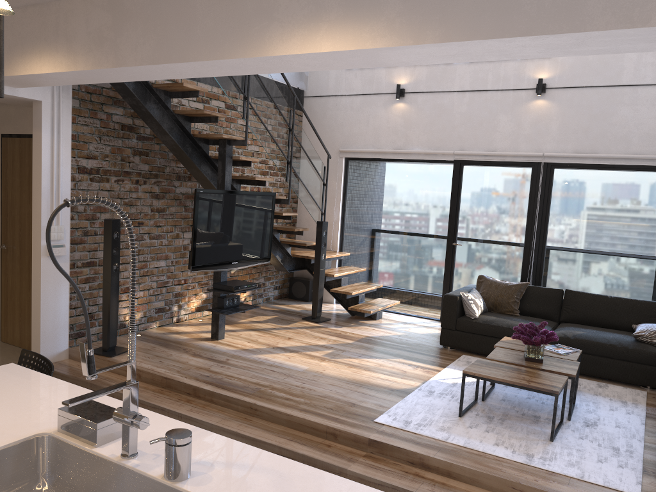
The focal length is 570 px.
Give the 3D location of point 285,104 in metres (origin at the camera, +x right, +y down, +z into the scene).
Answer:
(-0.45, -1.59, 6.01)

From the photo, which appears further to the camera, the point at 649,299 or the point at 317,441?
the point at 649,299

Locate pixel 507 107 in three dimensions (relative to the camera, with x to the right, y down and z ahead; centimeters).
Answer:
(210, -173, 665)

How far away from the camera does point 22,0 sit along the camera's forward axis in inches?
144

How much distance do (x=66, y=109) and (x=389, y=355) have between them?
12.1 ft

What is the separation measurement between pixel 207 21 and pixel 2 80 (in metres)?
1.41

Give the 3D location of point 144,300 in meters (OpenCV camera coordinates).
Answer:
(-1.90, 0.47, 5.89)

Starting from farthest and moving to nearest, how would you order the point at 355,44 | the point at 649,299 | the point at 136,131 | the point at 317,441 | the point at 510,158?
the point at 510,158 > the point at 649,299 > the point at 136,131 > the point at 317,441 > the point at 355,44

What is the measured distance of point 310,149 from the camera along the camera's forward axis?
21.4 ft

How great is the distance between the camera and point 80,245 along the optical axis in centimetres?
516

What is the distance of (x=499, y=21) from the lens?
2278 mm

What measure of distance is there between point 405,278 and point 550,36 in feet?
17.8

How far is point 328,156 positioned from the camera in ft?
22.4

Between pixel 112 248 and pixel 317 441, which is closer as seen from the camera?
pixel 317 441

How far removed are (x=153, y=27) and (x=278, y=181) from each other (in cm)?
451

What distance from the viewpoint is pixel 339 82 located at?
764 cm

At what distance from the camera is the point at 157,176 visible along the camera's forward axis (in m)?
5.86

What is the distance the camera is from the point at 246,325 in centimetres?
644

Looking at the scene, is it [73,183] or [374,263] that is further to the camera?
[374,263]

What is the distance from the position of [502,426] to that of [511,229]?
3.34m

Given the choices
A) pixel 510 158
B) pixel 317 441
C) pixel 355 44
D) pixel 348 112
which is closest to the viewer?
pixel 355 44

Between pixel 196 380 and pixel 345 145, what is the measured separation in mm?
4251

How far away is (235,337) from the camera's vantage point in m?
5.90
